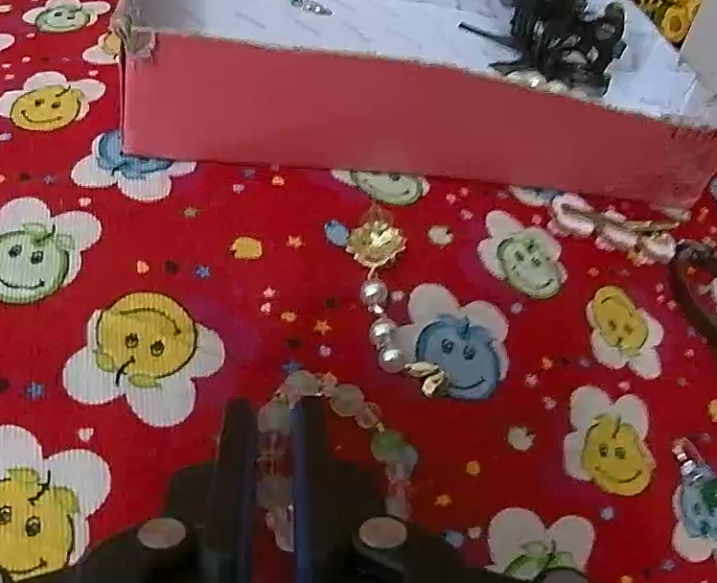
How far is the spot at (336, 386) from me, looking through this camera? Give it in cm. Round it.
around 15 cm
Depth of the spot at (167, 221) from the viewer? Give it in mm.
around 165 mm
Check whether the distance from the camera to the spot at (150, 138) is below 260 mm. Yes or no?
yes
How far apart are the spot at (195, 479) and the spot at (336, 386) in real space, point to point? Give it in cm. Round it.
around 6 cm
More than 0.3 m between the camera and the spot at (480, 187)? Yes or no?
no
